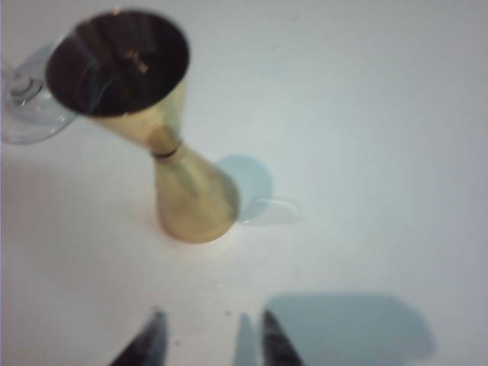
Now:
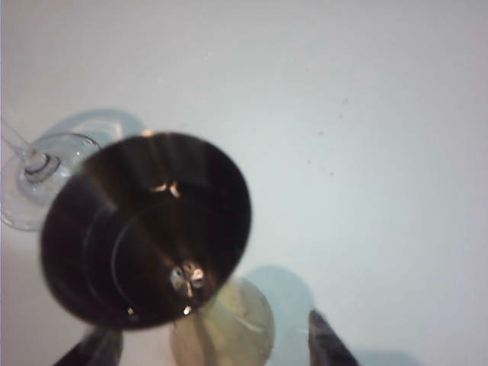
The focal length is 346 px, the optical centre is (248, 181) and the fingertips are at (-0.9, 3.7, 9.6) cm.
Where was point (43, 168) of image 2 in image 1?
[28, 89]
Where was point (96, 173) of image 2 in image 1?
[84, 36]
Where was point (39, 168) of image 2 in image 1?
[23, 89]
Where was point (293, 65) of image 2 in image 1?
out of view
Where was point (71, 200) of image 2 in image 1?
[66, 55]
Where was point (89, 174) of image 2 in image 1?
[79, 36]
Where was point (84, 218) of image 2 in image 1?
[75, 72]
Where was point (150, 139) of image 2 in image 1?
[118, 17]
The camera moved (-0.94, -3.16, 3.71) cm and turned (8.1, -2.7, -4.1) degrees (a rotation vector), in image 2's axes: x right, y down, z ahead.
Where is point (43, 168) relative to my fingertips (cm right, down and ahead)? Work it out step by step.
In image 1: (28, 89)
Lens distortion: small
Without the rotation = (28, 89) rotated by (-8.1, 2.7, 4.1) degrees = (61, 128)
Disparity in y = 128 - 168 = -40 px
Pixels from centre = 128 - 181 = -53 px
Depth = (focal length * move down - pixels from centre * move ahead) / disparity = (346 * (-3.16) - (-53) * 3.71) / (-40) = (-1093.36 - (-196.63)) / (-40) = -896.73 / (-40) = 22.4 cm
Right of the camera = (x - centre x) * depth / focal length = (43 - 248) * 22.4 / 346 = -13.3 cm
Down from the camera = (y - centre y) * depth / focal length = (168 - 181) * 22.4 / 346 = -0.8 cm
Offset = (right, down, depth) - fingertips = (-13.3, -0.8, 22.4) - (-0.9, 3.7, 9.6) = (-12.4, -4.5, 12.8) cm
Is that point where the fingertips would close? no
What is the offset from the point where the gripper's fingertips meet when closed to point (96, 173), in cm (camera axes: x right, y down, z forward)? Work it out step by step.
In image 1: (84, 36)
Lens distortion: small
Without the rotation = (84, 36) rotated by (-8.1, 2.7, 4.1) degrees = (119, 83)
Disparity in y = 83 - 173 = -90 px
Pixels from centre = 83 - 181 = -98 px
Depth = (focal length * move down - pixels from centre * move ahead) / disparity = (346 * (-3.16) - (-98) * 3.71) / (-90) = (-1093.36 - (-363.58)) / (-90) = -729.78 / (-90) = 8.1 cm
Right of the camera = (x - centre x) * depth / focal length = (96 - 248) * 8.1 / 346 = -3.6 cm
Down from the camera = (y - centre y) * depth / focal length = (173 - 181) * 8.1 / 346 = -0.2 cm
Offset = (right, down, depth) - fingertips = (-3.6, -0.2, 8.1) - (-0.9, 3.7, 9.6) = (-2.7, -3.9, -1.5) cm
Is that point where the fingertips would close? no
